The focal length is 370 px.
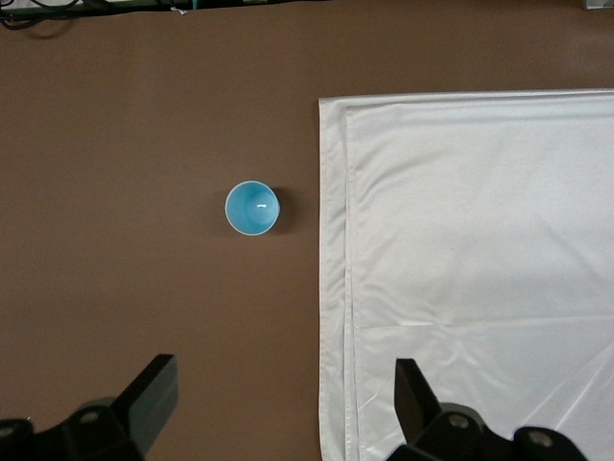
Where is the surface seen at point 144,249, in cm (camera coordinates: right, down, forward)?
(-27.9, 2.4, 62.4)

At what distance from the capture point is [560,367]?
0.59 meters

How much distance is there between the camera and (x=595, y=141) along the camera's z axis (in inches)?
22.22

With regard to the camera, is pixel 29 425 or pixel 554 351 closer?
pixel 29 425

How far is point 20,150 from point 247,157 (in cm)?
39.0

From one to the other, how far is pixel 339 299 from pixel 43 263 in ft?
1.67

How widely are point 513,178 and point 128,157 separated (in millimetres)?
624

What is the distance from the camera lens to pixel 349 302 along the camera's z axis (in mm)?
604

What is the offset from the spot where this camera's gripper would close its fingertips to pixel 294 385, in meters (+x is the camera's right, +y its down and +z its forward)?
(-0.016, 0.190, 0.455)

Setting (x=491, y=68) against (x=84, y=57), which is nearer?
(x=491, y=68)

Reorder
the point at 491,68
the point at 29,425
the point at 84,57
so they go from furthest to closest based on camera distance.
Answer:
the point at 84,57 → the point at 491,68 → the point at 29,425

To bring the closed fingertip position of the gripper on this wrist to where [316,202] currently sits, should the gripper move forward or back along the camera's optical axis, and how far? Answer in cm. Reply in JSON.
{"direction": "forward", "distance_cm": 43.6}

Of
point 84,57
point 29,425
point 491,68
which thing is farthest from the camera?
point 84,57

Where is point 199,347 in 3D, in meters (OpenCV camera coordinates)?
(-0.187, 0.190, 0.626)

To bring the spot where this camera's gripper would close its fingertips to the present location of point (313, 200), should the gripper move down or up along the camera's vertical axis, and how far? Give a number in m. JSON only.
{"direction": "up", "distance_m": 0.118}

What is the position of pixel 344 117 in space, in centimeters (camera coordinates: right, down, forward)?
(5.5, -18.4, 58.4)

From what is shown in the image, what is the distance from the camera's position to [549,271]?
0.58 metres

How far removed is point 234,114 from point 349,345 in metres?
0.42

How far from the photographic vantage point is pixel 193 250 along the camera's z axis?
61.9 centimetres

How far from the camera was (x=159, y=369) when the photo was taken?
5.33 inches

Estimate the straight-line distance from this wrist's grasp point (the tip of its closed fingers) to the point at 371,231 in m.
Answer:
0.45

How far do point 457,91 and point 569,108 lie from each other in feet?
0.56

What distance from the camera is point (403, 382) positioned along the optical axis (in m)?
0.14

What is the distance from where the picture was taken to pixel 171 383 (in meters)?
0.15

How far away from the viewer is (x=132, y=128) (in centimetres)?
61.3

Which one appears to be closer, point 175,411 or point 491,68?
point 491,68

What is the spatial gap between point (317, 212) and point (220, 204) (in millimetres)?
160
